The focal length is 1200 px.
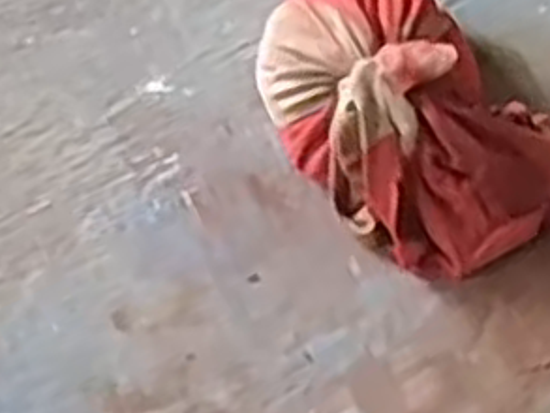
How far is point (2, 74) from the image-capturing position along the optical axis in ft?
3.070

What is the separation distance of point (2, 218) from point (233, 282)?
17.4cm

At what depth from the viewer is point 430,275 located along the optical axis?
82.7 cm

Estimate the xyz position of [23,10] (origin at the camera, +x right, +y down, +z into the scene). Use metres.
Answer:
(-0.197, -0.155, 0.962)

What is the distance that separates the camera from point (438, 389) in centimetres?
79.1

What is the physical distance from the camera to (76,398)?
2.665 feet

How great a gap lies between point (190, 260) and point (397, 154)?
16.2 cm

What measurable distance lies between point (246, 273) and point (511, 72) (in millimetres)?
255

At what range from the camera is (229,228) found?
2.820 feet

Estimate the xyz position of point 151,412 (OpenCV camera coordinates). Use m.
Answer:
(-0.079, 0.132, 0.805)

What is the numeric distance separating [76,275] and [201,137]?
134mm

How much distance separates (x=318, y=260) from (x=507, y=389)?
158 millimetres

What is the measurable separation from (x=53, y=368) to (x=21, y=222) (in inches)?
4.52

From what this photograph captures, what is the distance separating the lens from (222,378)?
81.0 centimetres

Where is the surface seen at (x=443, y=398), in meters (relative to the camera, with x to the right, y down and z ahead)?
(0.111, 0.125, 0.789)

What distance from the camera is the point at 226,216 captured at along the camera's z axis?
86.4cm

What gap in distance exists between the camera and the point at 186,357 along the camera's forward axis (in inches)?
32.25

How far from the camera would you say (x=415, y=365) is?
2.626ft
